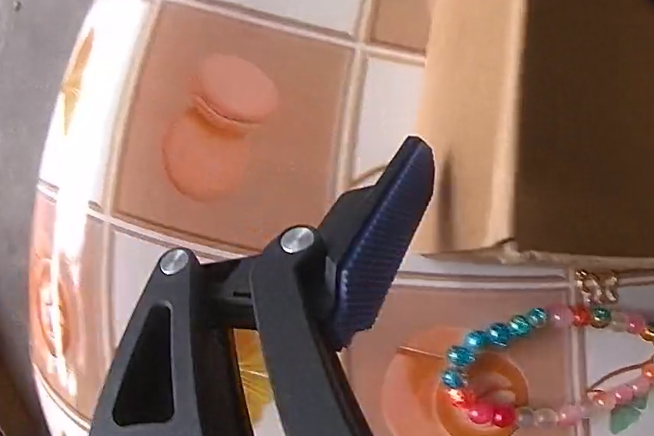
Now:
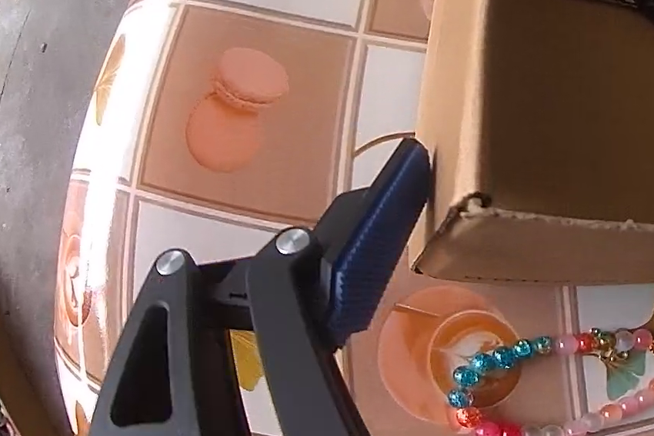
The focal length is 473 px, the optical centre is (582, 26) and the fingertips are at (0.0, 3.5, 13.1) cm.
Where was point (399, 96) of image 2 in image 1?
[400, 119]
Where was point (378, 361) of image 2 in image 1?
[381, 400]
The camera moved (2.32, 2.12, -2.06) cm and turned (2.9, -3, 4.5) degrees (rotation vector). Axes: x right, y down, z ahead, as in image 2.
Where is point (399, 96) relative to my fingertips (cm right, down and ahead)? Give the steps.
In image 1: (400, 119)
Lens distortion: large, but it has little effect on this depth
Corrected for the turn = (400, 119) rotated by (-2.9, 3, -4.5) degrees = (435, 155)
Shift in y = 155 − 96 = 59 px
Pixels from centre = 155 − 26 = 129 px
Depth = (focal length × move down − pixels from centre × move ahead) ÷ shift = (473 × 2.12 − 129 × (-2.06)) ÷ 59 = (1002.76 − (-265.74)) ÷ 59 = 1268.5 ÷ 59 = 21.5 cm
Right of the camera ≈ -8.9 cm
Down from the camera ≈ 3.4 cm
From the fingertips = (right, down, depth) − fingertips = (-8.9, 3.4, 21.5) − (0.0, 3.5, 13.1) = (-8.9, -0.1, 8.4) cm
Would closing now pinch that exact spot? no
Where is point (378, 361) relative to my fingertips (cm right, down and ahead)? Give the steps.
In image 1: (381, 400)
Lens distortion: too large to triangulate
Depth ≈ 14.0 cm
Right of the camera ≈ -8.1 cm
Down from the camera ≈ 13.3 cm
From the fingertips = (right, down, depth) − fingertips = (-8.1, 13.3, 14.0) − (0.0, 3.5, 13.1) = (-8.1, 9.8, 0.9) cm
Would closing now pinch that exact spot? no
